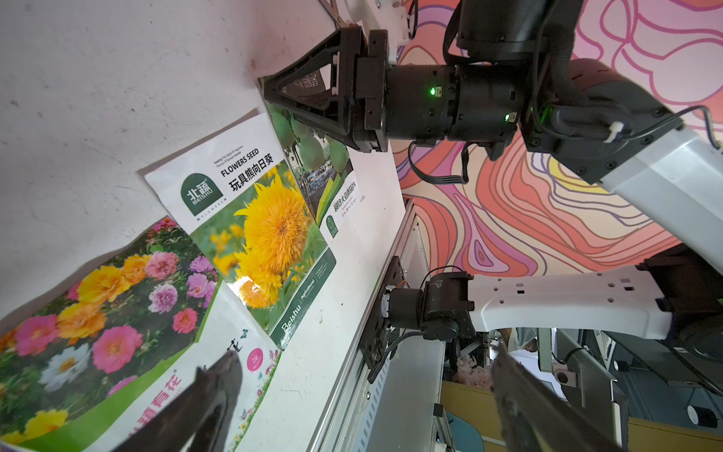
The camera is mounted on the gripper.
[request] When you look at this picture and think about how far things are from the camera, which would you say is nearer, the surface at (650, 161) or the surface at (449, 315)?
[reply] the surface at (650, 161)
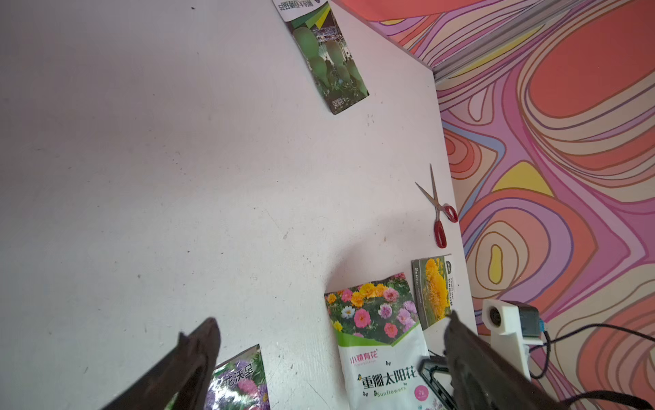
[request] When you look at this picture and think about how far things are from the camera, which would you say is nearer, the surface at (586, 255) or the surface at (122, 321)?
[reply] the surface at (122, 321)
